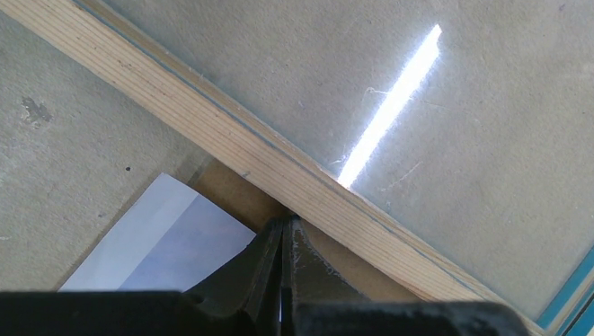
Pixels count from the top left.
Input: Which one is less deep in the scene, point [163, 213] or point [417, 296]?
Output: point [163, 213]
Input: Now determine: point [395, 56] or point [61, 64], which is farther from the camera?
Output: point [395, 56]
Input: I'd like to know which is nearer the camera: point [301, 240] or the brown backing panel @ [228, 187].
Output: point [301, 240]
